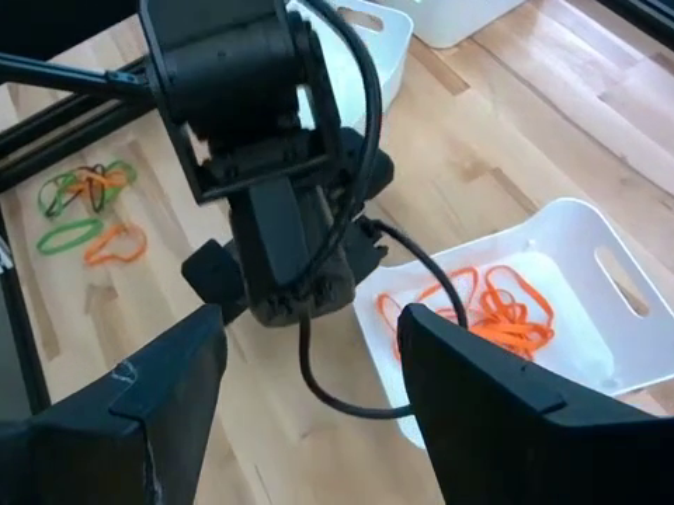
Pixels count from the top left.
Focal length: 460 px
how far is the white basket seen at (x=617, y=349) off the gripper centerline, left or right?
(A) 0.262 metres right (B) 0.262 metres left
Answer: (A)
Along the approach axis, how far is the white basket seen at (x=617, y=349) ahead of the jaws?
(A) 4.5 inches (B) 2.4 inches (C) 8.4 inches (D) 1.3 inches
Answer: (C)
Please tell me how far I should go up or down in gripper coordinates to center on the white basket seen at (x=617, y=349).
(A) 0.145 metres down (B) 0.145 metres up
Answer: (A)
